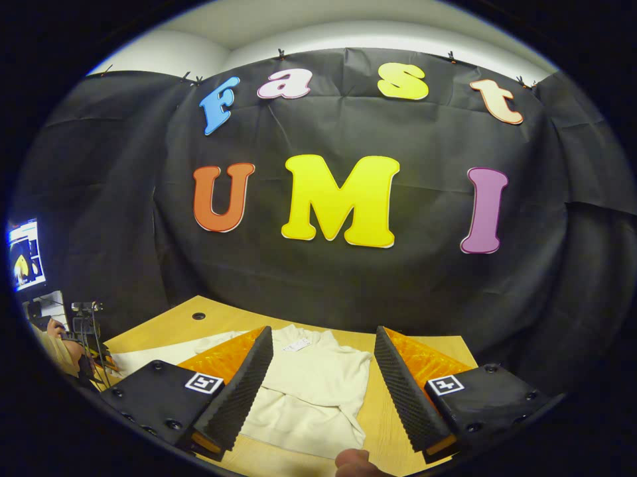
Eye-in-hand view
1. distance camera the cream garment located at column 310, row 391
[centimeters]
44.3
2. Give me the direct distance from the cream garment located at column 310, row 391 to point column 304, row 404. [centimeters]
5.4
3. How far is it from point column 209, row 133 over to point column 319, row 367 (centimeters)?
146.5
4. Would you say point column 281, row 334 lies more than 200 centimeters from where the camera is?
No.
